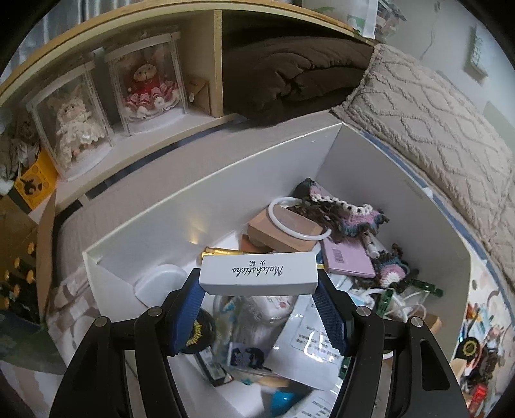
Prompt: Estimate the camera-relative 3D coordinates of the pink booklet. Units: cm. Axes: x forward, y left, z up.
Response: (21.3, -10.3, -4.2)

